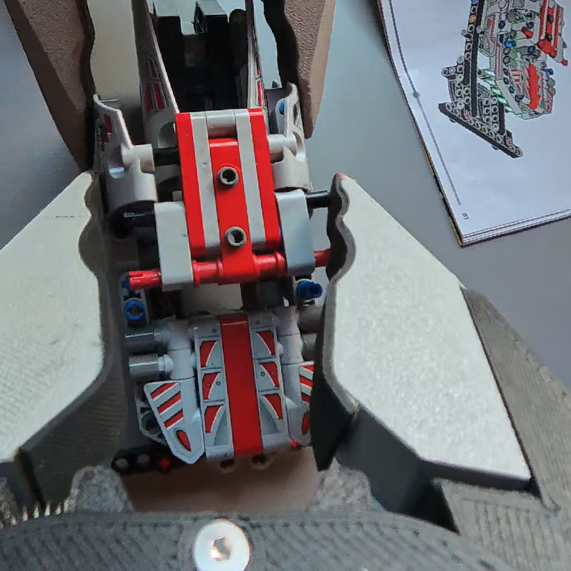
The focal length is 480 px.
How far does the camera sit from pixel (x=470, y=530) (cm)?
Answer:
6.3 cm.
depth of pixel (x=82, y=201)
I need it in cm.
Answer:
10.9 cm.
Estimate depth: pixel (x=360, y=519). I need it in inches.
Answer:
2.3 in.
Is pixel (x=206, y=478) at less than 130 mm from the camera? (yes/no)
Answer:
No.
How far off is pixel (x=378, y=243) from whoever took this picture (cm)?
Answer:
10.7 cm.
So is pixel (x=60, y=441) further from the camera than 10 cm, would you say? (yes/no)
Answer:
No.
